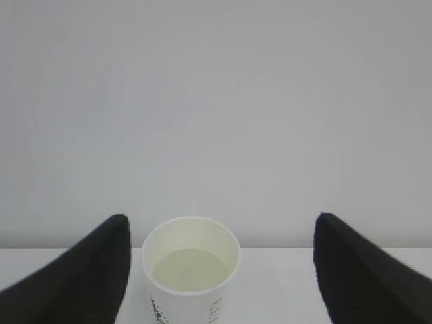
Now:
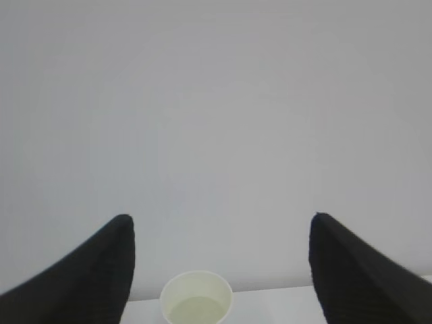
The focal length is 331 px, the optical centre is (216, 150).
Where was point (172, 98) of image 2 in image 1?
out of view
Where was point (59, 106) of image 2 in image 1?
out of view
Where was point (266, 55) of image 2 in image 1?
out of view
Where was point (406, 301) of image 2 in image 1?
on the gripper
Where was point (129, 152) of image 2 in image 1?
[112, 53]
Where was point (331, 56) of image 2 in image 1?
out of view
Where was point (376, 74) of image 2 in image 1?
out of view
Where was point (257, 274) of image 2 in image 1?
[266, 229]
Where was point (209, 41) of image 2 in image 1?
out of view
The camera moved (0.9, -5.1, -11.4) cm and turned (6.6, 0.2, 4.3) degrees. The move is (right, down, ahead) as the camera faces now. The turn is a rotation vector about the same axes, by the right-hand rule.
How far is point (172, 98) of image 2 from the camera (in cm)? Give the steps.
Match in image 1: out of view, so can't triangulate
Depth by eye ≈ 42.9 cm
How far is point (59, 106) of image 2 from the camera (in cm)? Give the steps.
Match in image 1: out of view, so can't triangulate
Depth by eye ≈ 41.5 cm
